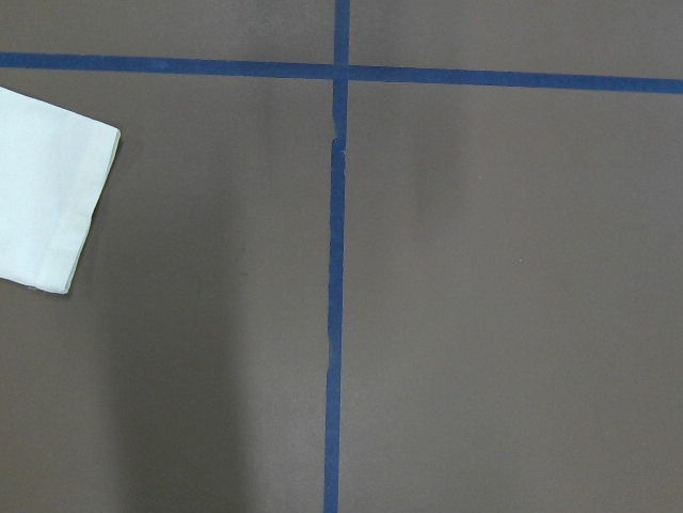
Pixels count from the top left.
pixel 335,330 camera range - 34.4 cm.
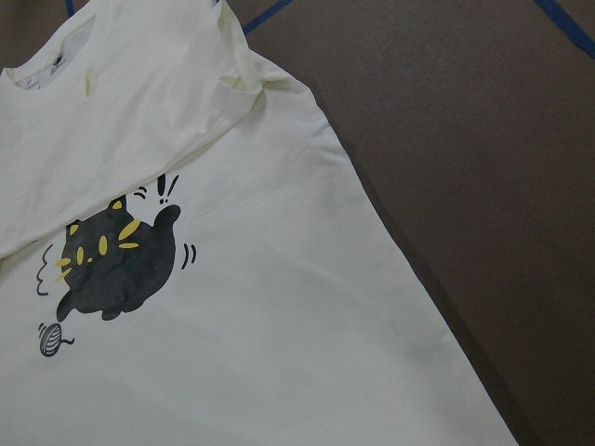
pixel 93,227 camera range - 42.5 cm.
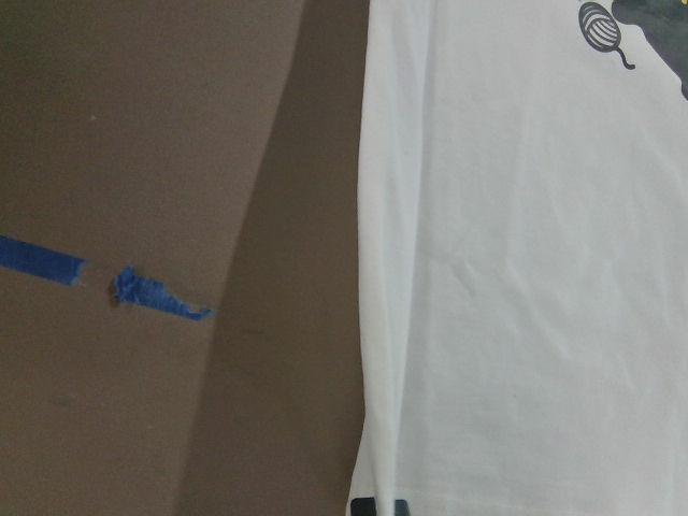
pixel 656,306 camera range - 28.2 cm.
